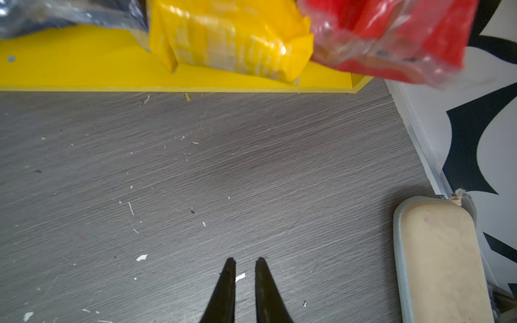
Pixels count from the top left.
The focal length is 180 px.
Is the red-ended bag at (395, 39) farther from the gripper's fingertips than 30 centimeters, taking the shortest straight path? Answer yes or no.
no
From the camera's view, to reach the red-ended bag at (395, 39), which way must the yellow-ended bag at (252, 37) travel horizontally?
right
